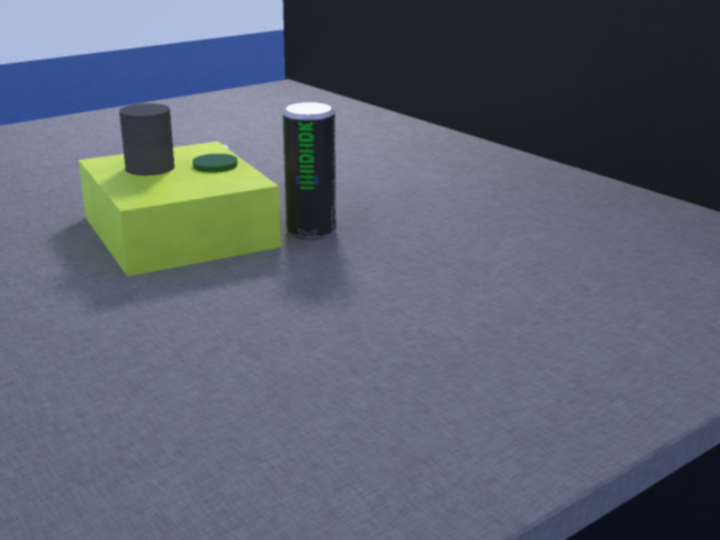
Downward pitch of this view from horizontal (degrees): 24
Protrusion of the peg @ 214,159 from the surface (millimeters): 6
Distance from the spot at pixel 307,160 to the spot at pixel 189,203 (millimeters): 127
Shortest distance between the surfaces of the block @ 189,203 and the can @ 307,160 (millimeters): 19
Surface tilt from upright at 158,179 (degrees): 88
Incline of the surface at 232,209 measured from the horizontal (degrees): 90
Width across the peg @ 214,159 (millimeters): 48
